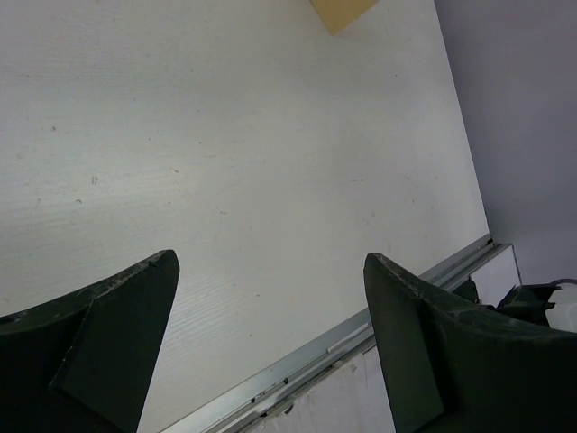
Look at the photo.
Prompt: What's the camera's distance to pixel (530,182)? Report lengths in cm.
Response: Approximately 65.6 centimetres

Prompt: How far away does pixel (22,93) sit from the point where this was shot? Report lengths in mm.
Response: Approximately 248 millimetres

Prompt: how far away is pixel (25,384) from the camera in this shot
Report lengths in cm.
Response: Approximately 6.4 centimetres

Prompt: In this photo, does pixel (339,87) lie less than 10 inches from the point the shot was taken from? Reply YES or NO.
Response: NO

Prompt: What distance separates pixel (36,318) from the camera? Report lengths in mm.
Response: Approximately 77 millimetres

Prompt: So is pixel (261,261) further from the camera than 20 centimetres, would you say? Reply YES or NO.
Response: YES

